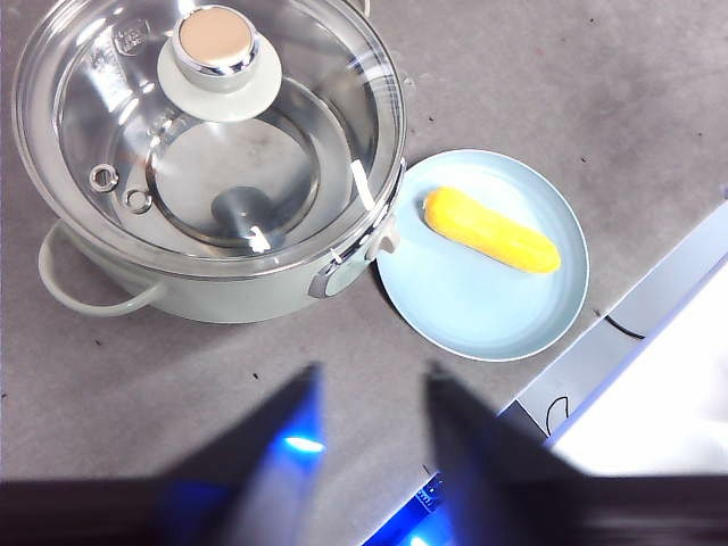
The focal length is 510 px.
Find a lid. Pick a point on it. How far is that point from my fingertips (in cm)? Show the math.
Where the fingertips would meet: pixel (372, 377), depth ≈ 13.3 cm
Lid: pixel (258, 139), depth ≈ 41.6 cm
Ahead = object depth - fingertip depth = 41.6 - 13.3 = 28.3 cm
Right of the fingertips ≈ -9.2 cm
Down from the fingertips ≈ -13.5 cm
Total distance = √(ahead² + right² + down²) = √(28.3² + (-9.2)² + (-13.5)²) = 32.7 cm
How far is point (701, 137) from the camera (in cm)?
56.3
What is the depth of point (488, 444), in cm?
8.8
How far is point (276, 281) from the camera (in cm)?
32.6
